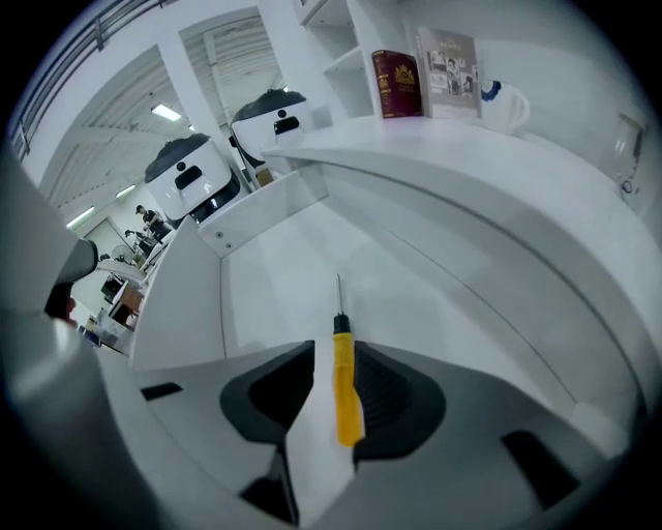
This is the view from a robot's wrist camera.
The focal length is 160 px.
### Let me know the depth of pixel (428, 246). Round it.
approximately 17 cm

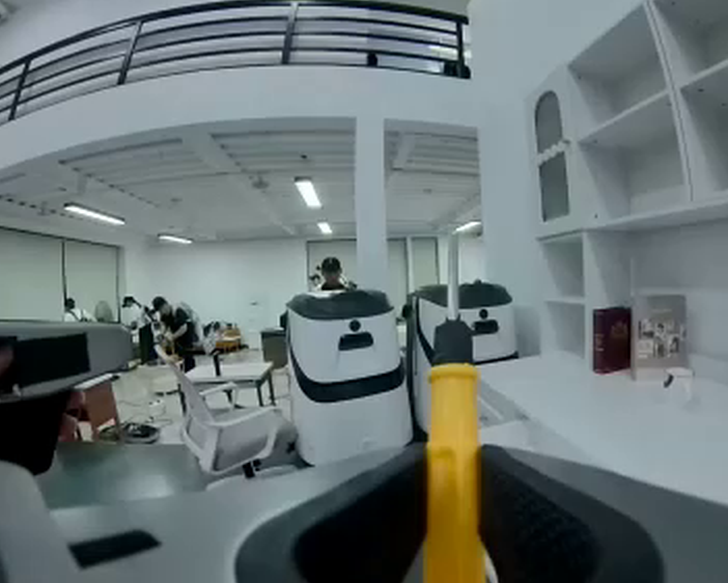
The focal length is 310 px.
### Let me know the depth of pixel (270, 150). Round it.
approximately 356 cm

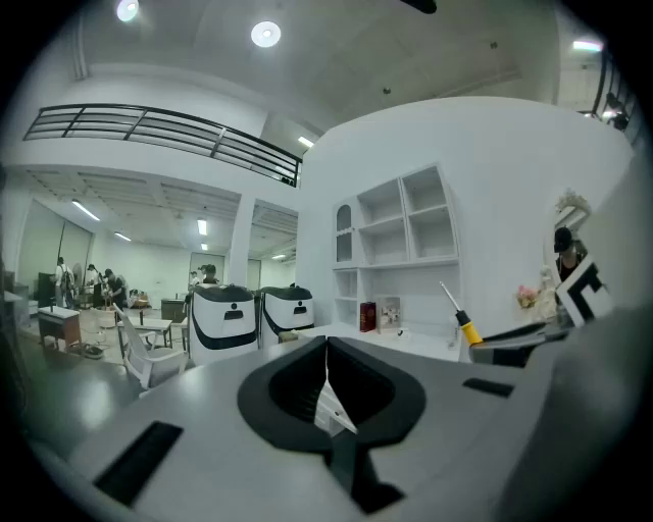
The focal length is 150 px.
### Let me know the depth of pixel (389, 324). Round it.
approximately 108 cm

